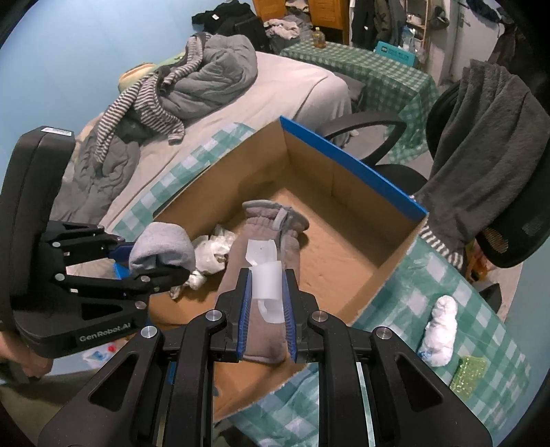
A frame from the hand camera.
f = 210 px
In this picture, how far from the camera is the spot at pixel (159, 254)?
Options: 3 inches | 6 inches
6 inches
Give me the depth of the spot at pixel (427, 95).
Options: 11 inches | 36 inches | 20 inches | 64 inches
36 inches
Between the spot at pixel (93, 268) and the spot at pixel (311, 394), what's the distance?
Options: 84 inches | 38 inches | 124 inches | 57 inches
38 inches
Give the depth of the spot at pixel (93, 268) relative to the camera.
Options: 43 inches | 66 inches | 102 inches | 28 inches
28 inches
